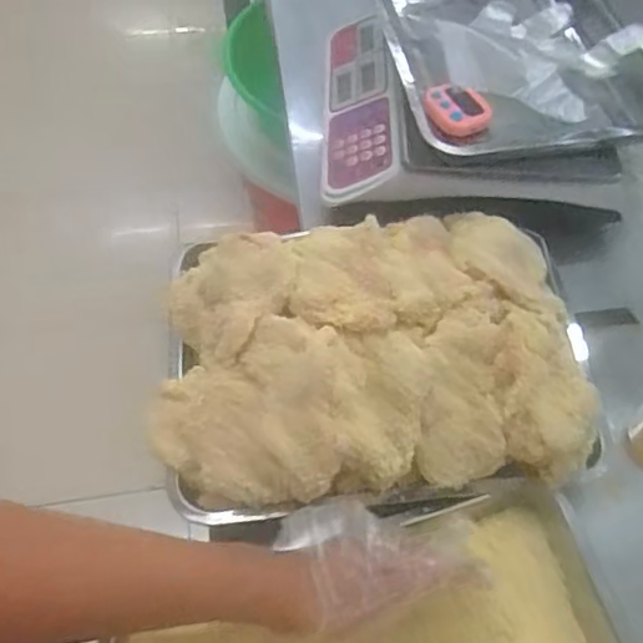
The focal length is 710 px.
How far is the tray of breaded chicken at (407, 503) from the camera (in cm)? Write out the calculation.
Endpoints: (168, 374), (589, 357)
Real span ~ 36.9 cm
Span in the image = sqrt((589 - 168)**2 + (374 - 357)**2) = 421 px
Depth = focal length * real span / span in the image = 710 * 36.9 / 421 = 62.2 cm
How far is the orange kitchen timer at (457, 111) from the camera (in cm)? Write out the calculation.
Endpoints: (425, 111), (492, 111)
Real span ~ 7.1 cm
Span in the image = 492 - 425 = 67 px
Depth = focal length * real span / span in the image = 710 * 7.1 / 67 = 75.2 cm
